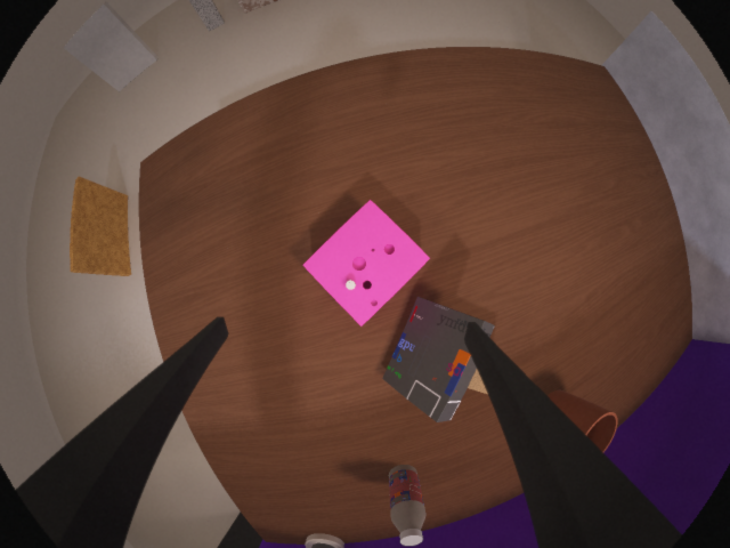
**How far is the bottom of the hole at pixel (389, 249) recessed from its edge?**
0.8 centimetres.

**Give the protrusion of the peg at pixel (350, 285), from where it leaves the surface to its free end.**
0.9 centimetres.

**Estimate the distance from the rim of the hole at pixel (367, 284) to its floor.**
2.0 centimetres.

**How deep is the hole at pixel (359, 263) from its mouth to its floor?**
0.6 centimetres.

